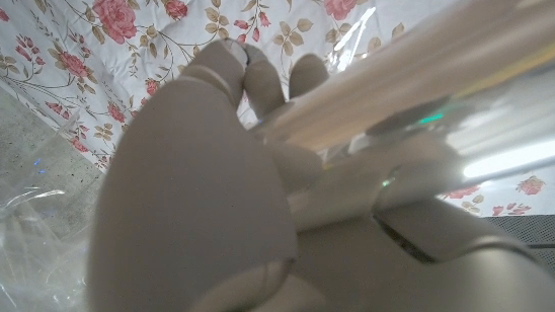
Which one is less deep in the scene, the spot at <54, 140> or the spot at <98, 1>? Tell me briefly.
That's the spot at <98, 1>.

Is the spot at <30, 154> farther from the camera than the spot at <342, 46>, or is it the other way around? Tell me briefly.
The spot at <30, 154> is further.

Distance of the spot at <79, 138> from the lens, in cm? Tell me briefly.
Around 61.3 centimeters.

Camera-to-spot at <112, 57> range, in cm? Tell me briefly.
It's roughly 45.1 centimeters from the lens.

Range to the spot at <349, 5>, in cm? Tell me briefly.
Looks like 34.0 centimeters.

In three-dimensional space, how far apart are the spot at <30, 154> and the spot at <54, 140>, in cm? Tell me briefly.
Straight line: 7.9 centimeters.

